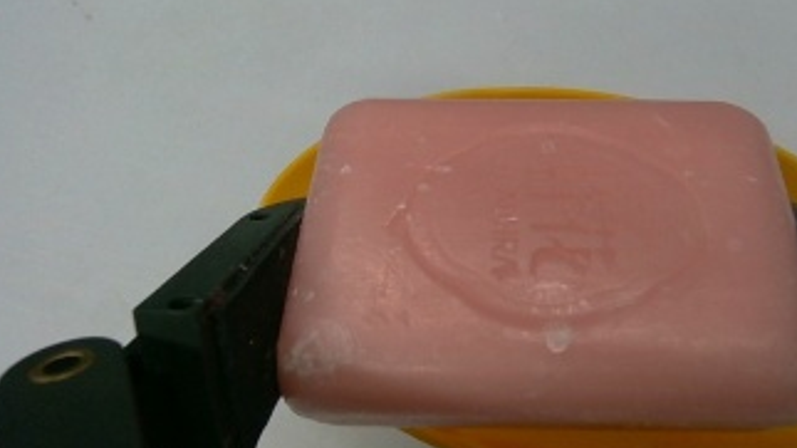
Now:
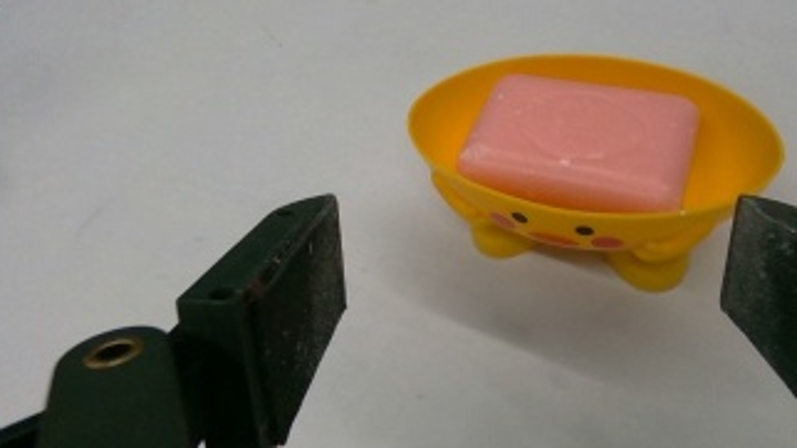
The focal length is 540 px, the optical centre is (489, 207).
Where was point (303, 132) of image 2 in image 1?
[136, 175]
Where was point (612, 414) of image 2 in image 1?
out of view
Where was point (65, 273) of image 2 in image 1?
out of view
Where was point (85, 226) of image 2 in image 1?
out of view
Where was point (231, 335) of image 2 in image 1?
on the gripper
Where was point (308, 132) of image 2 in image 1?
[143, 174]
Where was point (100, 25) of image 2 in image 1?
out of view
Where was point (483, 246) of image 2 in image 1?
hidden
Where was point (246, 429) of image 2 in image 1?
on the gripper
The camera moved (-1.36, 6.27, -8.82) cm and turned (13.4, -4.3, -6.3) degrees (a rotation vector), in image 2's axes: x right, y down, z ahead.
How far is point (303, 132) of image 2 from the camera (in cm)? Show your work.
Match in image 1: (136, 175)
Lens distortion: small
With the camera's turn undone = (136, 175) rotated by (-13.4, 4.3, 6.3) degrees = (188, 265)
Parallax in y = 265 - 132 = 133 px
Pixels from centre = 265 - 207 = 58 px
Depth = (focal length * move down - pixels from centre * move ahead) / parallax = (540 * 6.27 - 58 * (-8.82)) / 133 = (3385.8 - (-511.56)) / 133 = 3897.36 / 133 = 29.3 cm
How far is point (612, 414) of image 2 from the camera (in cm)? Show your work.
Match in image 1: out of view, so can't triangulate
Depth: about 17.9 cm
